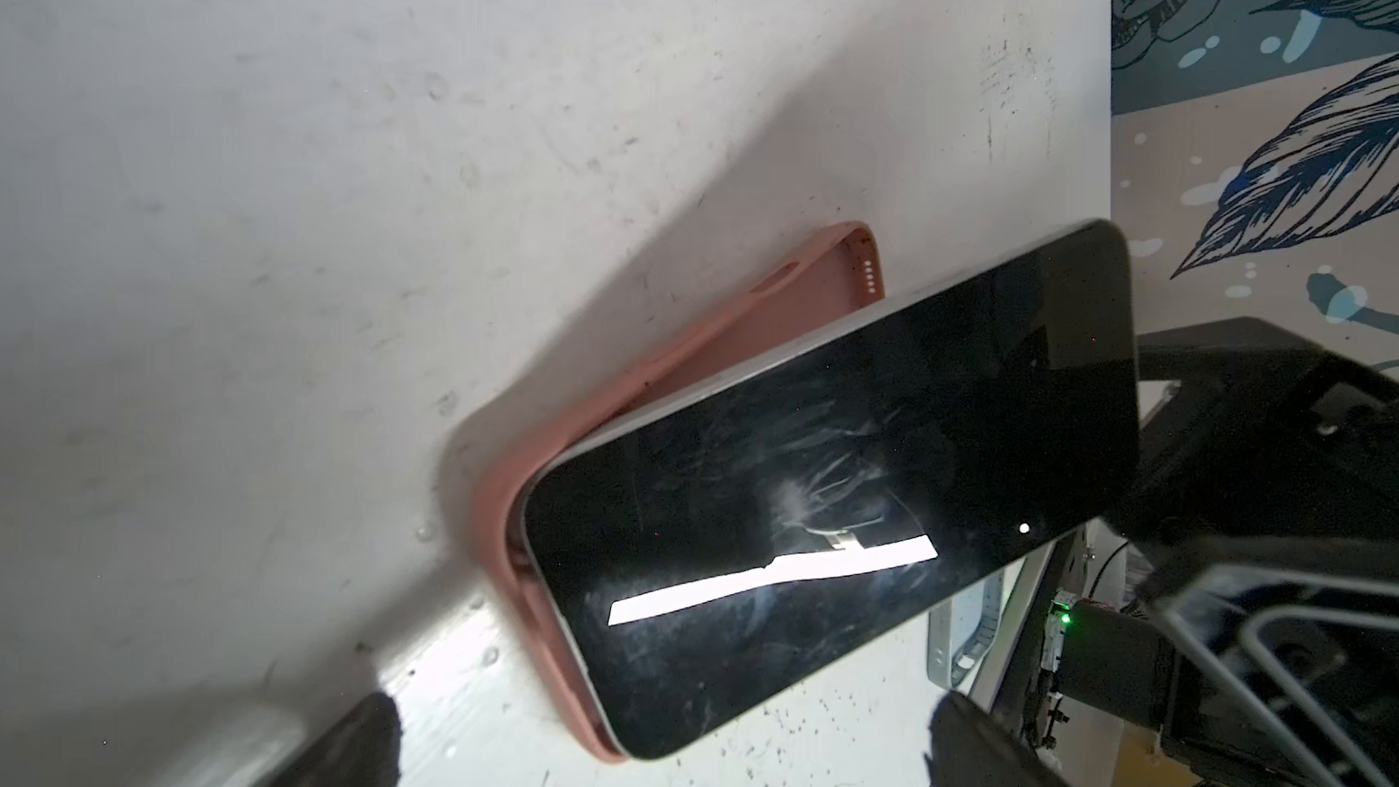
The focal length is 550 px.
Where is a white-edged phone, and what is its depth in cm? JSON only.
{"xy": [831, 503], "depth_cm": 11.8}
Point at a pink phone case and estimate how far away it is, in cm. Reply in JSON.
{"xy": [646, 376], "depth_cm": 12.2}
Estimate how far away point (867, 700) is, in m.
0.23
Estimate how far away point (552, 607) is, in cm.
10.5
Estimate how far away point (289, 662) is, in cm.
8.5
